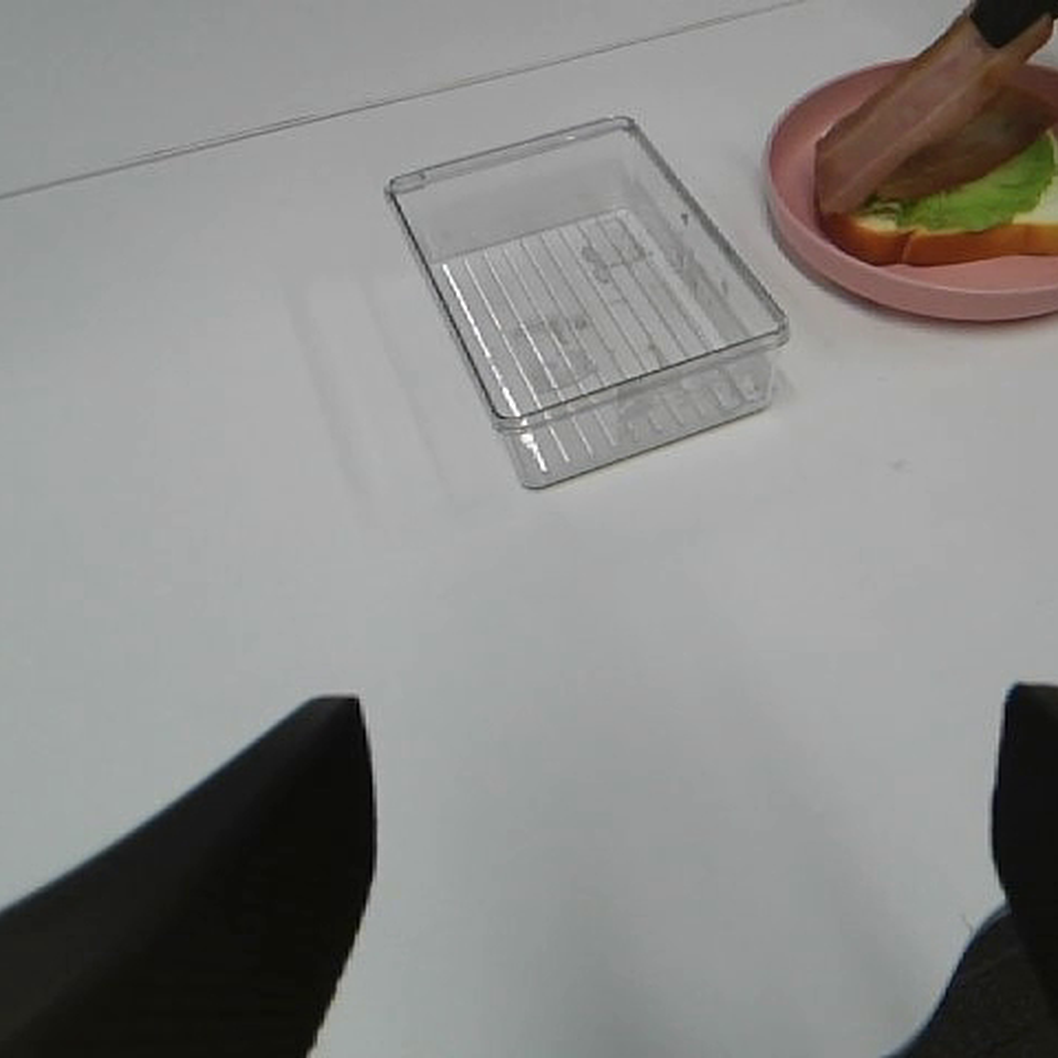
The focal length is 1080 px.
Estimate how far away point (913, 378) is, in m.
0.511
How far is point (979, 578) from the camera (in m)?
0.435
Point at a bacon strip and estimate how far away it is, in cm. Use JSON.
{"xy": [940, 89], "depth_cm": 50.0}
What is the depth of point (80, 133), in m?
0.671
